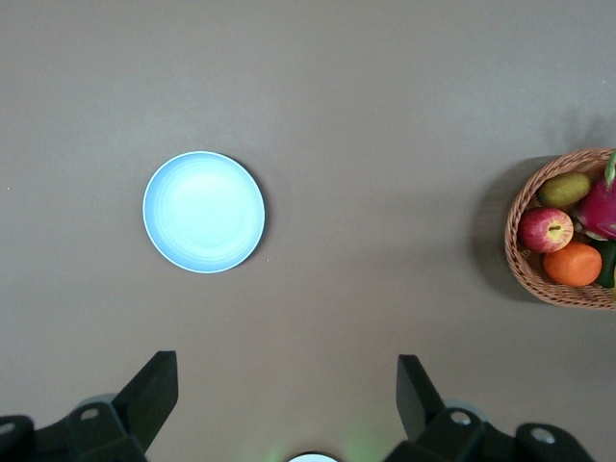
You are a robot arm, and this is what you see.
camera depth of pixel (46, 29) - 0.577 meters
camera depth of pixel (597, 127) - 0.590 meters
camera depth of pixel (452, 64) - 0.577 meters
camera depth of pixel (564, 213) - 0.554 meters
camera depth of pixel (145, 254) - 0.642 meters
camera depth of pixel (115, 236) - 0.637 meters
